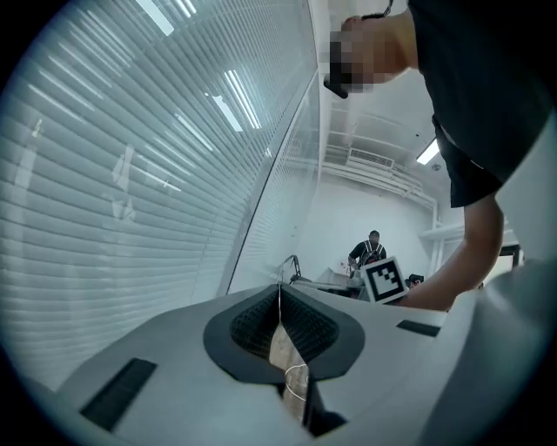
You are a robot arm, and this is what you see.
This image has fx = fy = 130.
The image puts the spot at (208, 214) at a depth of 33.3 cm.
The camera sees the spot at (221, 144) at a depth of 29.3 cm.
The camera sees the spot at (302, 226) at a depth of 221.8 cm.
Relative to the camera, the spot at (341, 271) is deeper than the spot at (261, 181) by 189.7 cm.
The spot at (362, 152) lies at roughly 205.1 cm from the camera.
distance from the spot at (208, 214) to the spot at (191, 284) is roughly 21.8 cm
The 3D distance between the spot at (261, 181) and the spot at (302, 226) comes to 176.6 cm.
Between the spot at (341, 271) and the spot at (362, 152), the distance is 235.2 cm.
